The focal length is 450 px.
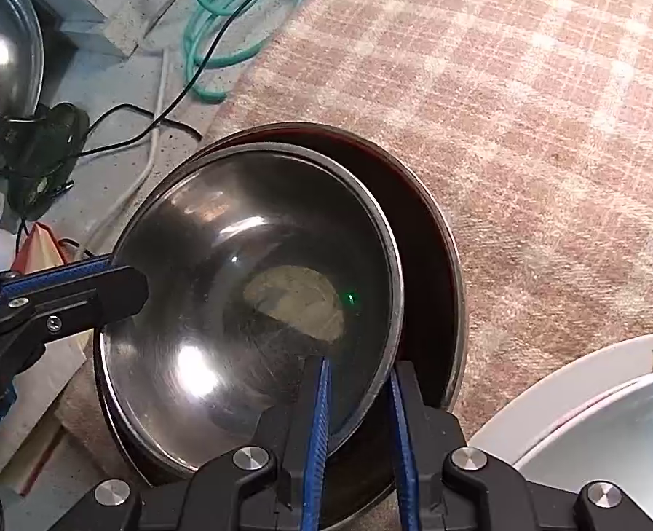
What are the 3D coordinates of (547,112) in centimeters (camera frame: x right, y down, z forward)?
(10.6, -7.4, 19.0)

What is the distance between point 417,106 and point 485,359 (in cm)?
13.0

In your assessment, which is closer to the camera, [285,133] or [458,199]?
[285,133]

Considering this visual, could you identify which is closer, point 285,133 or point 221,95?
point 285,133

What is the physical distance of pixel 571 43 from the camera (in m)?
0.195

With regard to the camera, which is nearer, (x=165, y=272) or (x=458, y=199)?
(x=165, y=272)

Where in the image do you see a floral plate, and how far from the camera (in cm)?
[590,374], 13.3 cm

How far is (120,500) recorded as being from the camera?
6.5 centimetres

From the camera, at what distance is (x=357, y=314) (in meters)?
0.144

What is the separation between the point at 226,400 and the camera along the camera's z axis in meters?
0.157

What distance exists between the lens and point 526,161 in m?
0.187

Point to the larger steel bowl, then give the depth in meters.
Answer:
[430, 250], 0.124 meters

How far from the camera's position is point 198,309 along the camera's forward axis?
0.554 feet

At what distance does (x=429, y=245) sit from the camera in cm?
12.4

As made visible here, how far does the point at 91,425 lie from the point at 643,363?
29.6cm

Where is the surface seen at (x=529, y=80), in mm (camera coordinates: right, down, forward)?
(102, -94, 198)

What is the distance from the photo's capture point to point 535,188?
182mm

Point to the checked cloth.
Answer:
(605, 126)

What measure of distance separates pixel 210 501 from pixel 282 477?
0.050 feet

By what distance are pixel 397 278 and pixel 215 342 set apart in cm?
8.2
